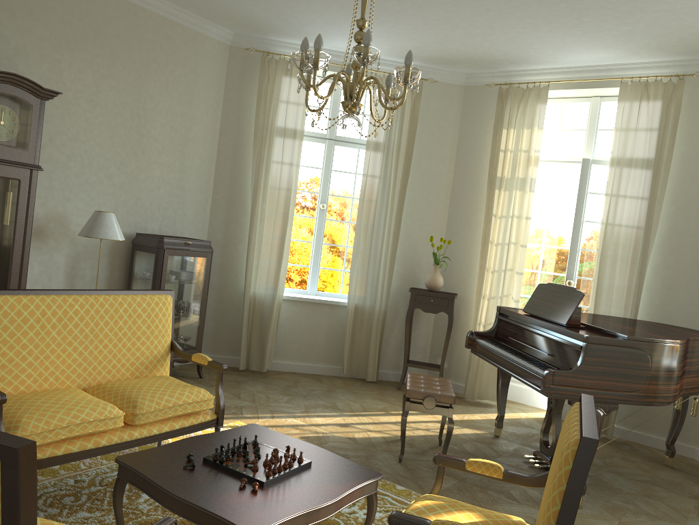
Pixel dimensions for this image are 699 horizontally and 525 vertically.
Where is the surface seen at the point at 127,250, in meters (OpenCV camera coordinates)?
(-2.15, -0.12, 5.88)

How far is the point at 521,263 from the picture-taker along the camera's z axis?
20.8 feet

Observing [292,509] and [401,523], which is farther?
[292,509]

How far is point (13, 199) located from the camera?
4.50 meters

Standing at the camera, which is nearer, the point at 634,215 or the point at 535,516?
the point at 535,516

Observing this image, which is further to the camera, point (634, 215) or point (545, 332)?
point (634, 215)

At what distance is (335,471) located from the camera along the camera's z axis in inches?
112

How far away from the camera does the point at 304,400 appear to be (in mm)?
5782

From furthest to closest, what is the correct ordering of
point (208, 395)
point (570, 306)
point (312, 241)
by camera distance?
point (312, 241), point (570, 306), point (208, 395)

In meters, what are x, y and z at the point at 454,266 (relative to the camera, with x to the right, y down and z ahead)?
(1.21, 0.04, 6.97)

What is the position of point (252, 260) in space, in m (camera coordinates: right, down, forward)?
(-1.05, -0.02, 6.56)

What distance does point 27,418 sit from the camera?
2854mm

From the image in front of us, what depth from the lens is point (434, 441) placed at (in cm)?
505

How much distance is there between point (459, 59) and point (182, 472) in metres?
5.19

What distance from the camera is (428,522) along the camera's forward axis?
199cm

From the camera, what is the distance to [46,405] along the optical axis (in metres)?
3.00

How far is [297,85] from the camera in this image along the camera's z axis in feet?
21.4

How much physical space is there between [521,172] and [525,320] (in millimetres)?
2116

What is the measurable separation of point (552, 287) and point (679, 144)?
7.05ft

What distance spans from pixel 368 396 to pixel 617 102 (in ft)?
13.1

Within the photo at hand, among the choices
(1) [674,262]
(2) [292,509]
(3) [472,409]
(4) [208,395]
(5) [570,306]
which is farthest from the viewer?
(3) [472,409]

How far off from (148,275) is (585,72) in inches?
187

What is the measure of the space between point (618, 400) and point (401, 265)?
3.35 metres
